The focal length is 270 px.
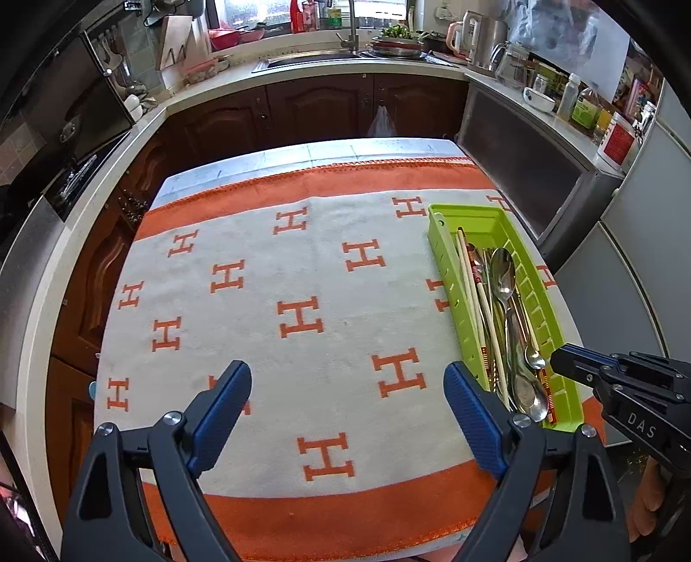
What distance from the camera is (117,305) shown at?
296 millimetres

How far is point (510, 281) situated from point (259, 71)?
94.7 cm

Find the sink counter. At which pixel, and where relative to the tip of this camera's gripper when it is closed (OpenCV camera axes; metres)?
(346,71), offset (0.006, -0.757, 0.513)

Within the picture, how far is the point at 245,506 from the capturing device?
180 millimetres

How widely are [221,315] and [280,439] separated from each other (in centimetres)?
15.5

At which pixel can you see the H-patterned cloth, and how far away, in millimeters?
(268,303), 295 millimeters

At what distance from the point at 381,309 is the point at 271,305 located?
0.12 m

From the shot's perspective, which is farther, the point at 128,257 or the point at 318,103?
the point at 318,103

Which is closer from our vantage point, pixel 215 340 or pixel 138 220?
pixel 215 340

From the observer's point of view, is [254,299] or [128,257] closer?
[254,299]

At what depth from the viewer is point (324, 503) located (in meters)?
0.18

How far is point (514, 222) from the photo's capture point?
1.183ft

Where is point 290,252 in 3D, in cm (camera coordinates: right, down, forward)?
(-6.8, -5.3, 33.2)

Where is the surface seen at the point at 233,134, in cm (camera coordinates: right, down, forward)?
(-38.7, -55.6, 75.2)

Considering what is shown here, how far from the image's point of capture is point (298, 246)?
336 millimetres

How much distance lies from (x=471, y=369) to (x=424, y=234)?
0.19 m

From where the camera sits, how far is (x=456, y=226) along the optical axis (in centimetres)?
33.4

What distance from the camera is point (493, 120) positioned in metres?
0.66

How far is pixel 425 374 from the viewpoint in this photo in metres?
0.25
